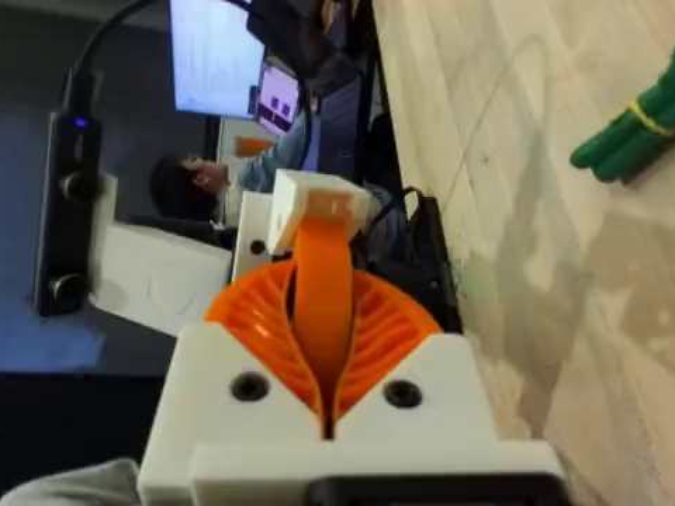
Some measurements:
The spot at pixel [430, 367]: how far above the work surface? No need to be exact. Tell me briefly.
It's 0.17 m up.
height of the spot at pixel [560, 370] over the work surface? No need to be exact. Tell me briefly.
Its height is 0.00 m.
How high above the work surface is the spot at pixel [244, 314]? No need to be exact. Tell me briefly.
Its height is 0.20 m.
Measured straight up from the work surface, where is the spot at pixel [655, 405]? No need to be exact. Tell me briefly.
It's 0.00 m up.
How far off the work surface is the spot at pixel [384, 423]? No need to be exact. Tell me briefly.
Its height is 0.18 m.
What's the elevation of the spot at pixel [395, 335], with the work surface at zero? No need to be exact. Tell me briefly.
It's 0.17 m up.
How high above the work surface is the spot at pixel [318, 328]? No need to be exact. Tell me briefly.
It's 0.19 m up.
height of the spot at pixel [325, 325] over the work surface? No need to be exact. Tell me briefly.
It's 0.19 m up.
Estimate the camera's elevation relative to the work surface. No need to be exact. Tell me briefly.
The camera is at 0.21 m.
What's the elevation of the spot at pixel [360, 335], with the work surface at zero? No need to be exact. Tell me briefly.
Its height is 0.18 m.
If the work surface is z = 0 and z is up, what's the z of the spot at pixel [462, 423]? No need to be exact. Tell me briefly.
It's 0.17 m up.
